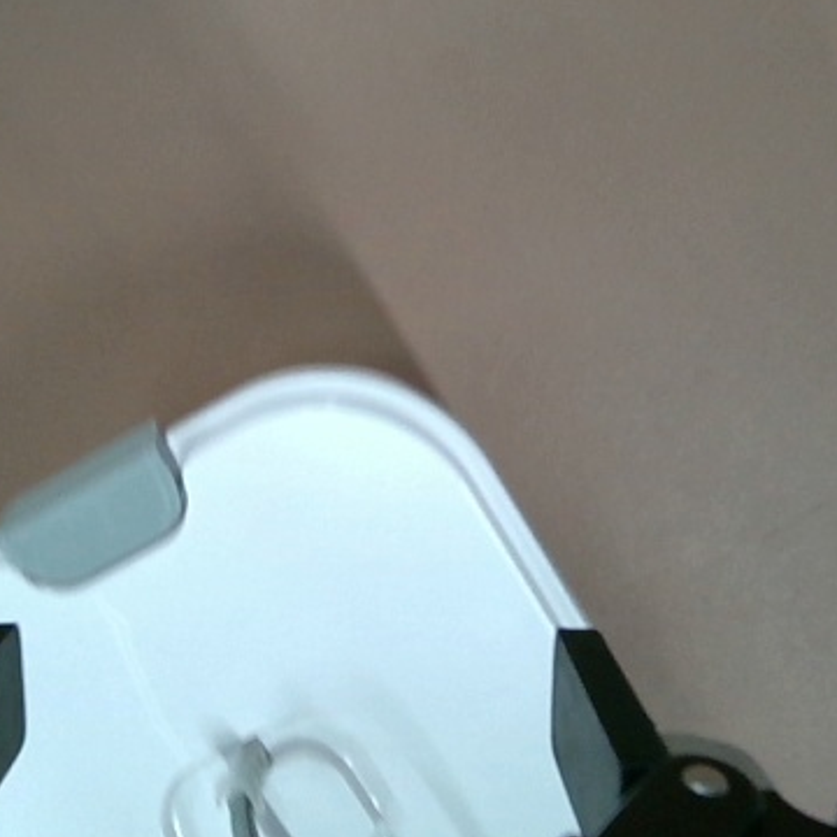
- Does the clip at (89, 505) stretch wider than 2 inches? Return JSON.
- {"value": false}
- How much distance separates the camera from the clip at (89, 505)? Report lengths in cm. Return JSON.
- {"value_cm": 28.5}
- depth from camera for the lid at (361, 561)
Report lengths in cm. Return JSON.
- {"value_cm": 28.7}
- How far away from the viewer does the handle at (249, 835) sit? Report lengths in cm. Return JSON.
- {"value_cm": 30.1}
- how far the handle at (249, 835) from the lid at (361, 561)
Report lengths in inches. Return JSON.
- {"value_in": 4.1}
